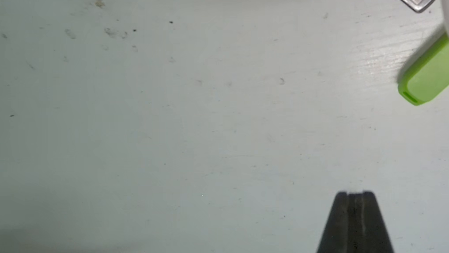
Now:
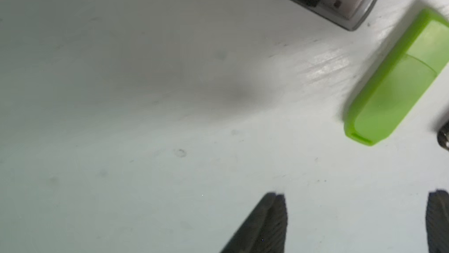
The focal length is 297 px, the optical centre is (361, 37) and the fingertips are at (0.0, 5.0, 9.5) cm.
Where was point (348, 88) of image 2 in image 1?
[406, 58]
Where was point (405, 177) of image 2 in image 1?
[438, 141]
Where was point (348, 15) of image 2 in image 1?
[417, 0]
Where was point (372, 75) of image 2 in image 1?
[426, 50]
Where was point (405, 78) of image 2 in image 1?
out of view
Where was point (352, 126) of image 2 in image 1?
[404, 86]
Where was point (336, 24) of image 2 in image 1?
[407, 6]
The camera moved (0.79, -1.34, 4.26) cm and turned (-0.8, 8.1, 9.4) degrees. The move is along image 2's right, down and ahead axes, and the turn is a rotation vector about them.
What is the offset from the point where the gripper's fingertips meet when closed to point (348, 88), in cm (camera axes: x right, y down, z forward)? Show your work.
Match in image 1: (406, 58)
Lens distortion: small
Without the rotation = (406, 58) rotated by (0.8, -8.1, -9.4) degrees = (366, 50)
Parallax in y = 50 − 88 = -38 px
Pixels from centre = 50 − 37 = 13 px
Depth = (focal length × move down − pixels from centre × move ahead) / parallax = (297 × (-1.34) − 13 × 4.26) / (-38) = (-397.98 − 55.38) / (-38) = -453.36 / (-38) = 11.9 cm
Right of the camera = (x − centre x) × depth / focal length = (348 − 361) × 11.9 / 297 = -0.5 cm
Down from the camera = (y − centre y) × depth / focal length = (88 − 37) × 11.9 / 297 = 2.0 cm
From the fingertips = (right, down, depth) − fingertips = (-0.5, 2.0, 11.9) − (0.0, 5.0, 9.5) = (-0.5, -3.0, 2.4) cm
Between the fingers? no
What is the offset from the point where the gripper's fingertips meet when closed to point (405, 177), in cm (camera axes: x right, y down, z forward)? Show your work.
Match in image 1: (438, 141)
Lens distortion: small
Without the rotation = (438, 141) rotated by (0.8, -8.1, -9.4) degrees = (409, 123)
Parallax in y = 123 − 177 = -54 px
Pixels from centre = 123 − 37 = 86 px
Depth = (focal length × move down − pixels from centre × move ahead) / parallax = (297 × (-1.34) − 86 × 4.26) / (-54) = (-397.98 − 366.36) / (-54) = -764.34 / (-54) = 14.2 cm
Right of the camera ≈ 2.1 cm
Down from the camera ≈ 6.2 cm
From the fingertips = (right, down, depth) − fingertips = (2.1, 6.2, 14.2) − (0.0, 5.0, 9.5) = (2.1, 1.2, 4.7) cm
Between the fingers? no
